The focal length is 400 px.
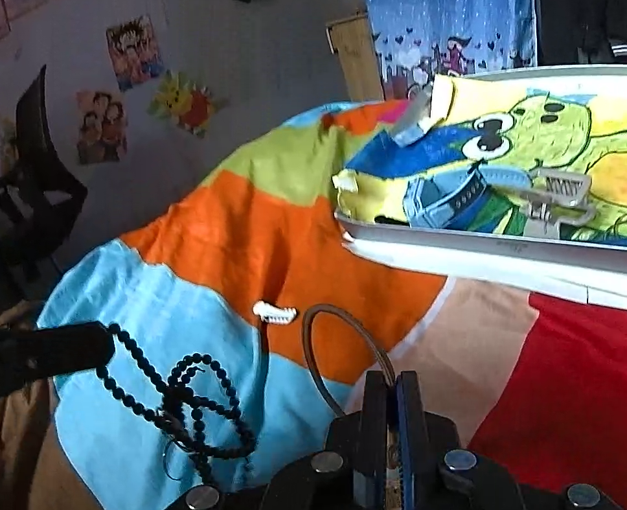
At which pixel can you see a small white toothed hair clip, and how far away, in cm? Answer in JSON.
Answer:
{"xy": [274, 313], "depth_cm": 32.4}

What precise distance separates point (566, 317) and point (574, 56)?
1013mm

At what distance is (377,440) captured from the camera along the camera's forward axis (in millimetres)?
85

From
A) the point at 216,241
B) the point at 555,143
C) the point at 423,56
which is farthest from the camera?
the point at 423,56

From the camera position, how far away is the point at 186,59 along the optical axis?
190.1cm

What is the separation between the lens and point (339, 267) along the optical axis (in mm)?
351

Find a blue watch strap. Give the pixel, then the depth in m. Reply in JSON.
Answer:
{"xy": [446, 199], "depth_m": 0.299}

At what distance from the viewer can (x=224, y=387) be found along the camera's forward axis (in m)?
0.28

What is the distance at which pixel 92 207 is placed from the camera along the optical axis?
181.5 cm

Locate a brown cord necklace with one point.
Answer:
(331,341)

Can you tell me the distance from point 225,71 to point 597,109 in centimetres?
210.7

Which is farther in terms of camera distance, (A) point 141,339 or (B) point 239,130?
(B) point 239,130

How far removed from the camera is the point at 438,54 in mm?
1140

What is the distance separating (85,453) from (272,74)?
2323 millimetres

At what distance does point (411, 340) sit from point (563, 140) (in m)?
0.24

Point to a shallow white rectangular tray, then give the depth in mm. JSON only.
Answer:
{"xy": [543, 251], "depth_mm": 240}

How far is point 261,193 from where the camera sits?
22.26 inches

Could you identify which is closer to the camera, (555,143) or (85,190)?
(555,143)

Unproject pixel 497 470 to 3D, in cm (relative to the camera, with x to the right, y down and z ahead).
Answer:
(3.6, 4.4, 6.6)

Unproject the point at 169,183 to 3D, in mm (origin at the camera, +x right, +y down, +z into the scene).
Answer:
(-792, -387, 2045)

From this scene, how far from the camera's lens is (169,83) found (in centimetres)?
188.8
